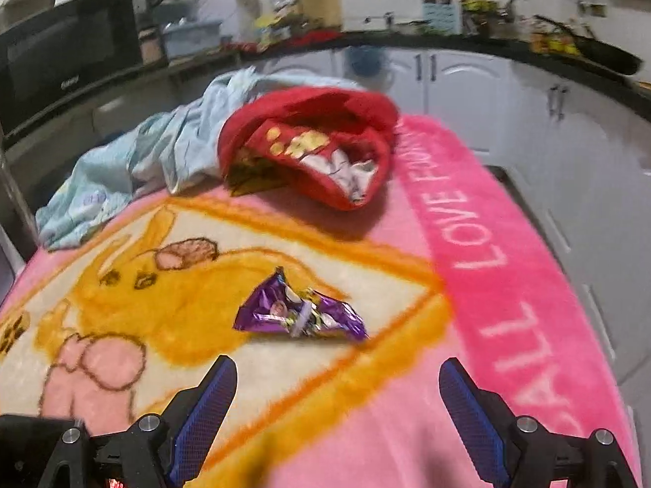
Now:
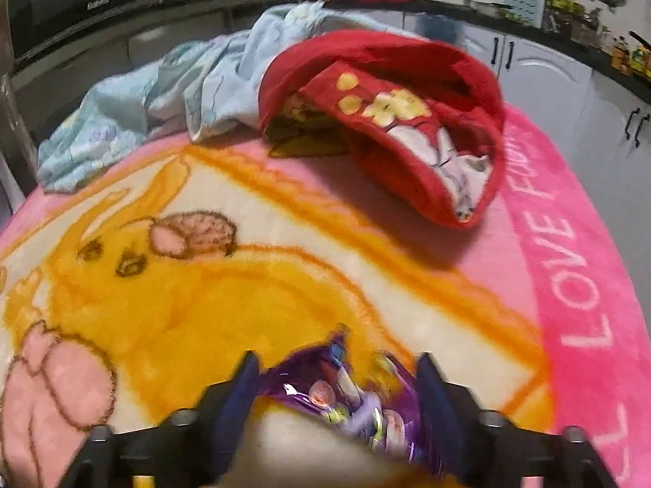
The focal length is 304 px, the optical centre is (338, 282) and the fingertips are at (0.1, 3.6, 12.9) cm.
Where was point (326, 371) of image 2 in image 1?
[278, 295]
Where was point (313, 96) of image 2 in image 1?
[254, 147]
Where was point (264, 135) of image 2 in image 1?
[226, 181]
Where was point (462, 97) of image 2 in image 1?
[355, 124]
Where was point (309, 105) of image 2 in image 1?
[253, 153]
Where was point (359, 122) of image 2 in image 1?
[283, 159]
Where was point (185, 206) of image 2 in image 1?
[178, 237]
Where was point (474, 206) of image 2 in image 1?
[364, 193]
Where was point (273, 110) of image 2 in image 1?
[229, 162]
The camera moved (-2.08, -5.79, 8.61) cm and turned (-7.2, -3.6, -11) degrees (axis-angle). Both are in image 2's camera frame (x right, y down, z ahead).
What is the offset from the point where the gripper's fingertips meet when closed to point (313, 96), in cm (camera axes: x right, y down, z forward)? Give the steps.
Match in image 1: (254, 147)
Lens distortion: too large to triangulate
Depth ≈ 18.2 cm
Right of the camera ≈ -1.7 cm
Down from the camera ≈ -12.9 cm
From the fingertips = (right, down, depth) - fingertips = (-1.7, -12.9, 18.2) - (0.1, 3.6, 12.9) = (-1.8, -16.5, 5.3) cm
Between the fingers? no
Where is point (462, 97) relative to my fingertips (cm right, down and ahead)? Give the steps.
Match in image 1: (355, 124)
Lens distortion: too large to triangulate
Depth ≈ 18.0 cm
Right of the camera ≈ 9.2 cm
Down from the camera ≈ -13.7 cm
From the fingertips = (right, down, depth) - fingertips = (9.2, -13.7, 18.0) - (0.1, 3.6, 12.9) = (9.1, -17.3, 5.1) cm
Between the fingers? no
